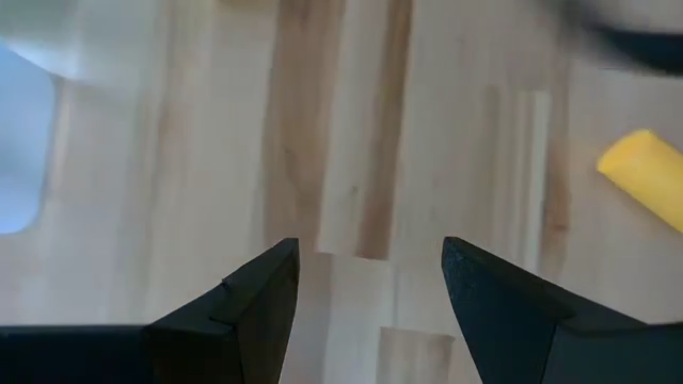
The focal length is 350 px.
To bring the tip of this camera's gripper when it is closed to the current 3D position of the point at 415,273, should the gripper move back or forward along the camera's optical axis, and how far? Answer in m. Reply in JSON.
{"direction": "forward", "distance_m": 0.097}

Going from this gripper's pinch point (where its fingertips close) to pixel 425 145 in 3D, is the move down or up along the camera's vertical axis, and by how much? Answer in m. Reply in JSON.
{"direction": "up", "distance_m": 0.049}

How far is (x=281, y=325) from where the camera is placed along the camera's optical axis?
0.085 meters

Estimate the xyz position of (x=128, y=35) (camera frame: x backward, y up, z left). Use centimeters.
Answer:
(-22.7, 10.6, 14.3)

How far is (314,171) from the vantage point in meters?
0.214

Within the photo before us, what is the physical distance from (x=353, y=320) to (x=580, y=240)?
14.1cm

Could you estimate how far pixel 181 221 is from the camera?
218mm

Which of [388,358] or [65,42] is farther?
[65,42]

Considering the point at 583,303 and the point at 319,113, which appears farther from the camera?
the point at 319,113

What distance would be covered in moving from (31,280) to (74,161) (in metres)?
0.082

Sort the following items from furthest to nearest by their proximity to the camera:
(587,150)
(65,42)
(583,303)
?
(65,42) → (587,150) → (583,303)

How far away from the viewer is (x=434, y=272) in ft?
0.675

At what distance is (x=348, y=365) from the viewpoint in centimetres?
20.6

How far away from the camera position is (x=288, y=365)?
0.685ft

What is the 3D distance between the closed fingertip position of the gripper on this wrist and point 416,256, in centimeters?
10.4

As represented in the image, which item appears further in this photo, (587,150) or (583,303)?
(587,150)

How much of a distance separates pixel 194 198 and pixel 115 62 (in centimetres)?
10.7

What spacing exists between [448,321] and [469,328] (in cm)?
12.5

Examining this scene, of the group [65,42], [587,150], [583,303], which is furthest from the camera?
[65,42]

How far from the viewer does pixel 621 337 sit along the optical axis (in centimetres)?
4.6

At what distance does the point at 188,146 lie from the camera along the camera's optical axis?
0.220 metres

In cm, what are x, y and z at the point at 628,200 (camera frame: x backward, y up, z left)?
(-20.0, -0.3, -16.6)

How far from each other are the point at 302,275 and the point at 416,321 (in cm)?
7.4

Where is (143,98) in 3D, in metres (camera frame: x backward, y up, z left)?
(-0.224, 0.063, 0.131)

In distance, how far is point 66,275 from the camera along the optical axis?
0.727ft

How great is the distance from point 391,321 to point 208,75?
0.192m

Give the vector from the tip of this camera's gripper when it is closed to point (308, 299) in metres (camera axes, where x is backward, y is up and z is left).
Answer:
(-0.101, -0.044, 0.031)
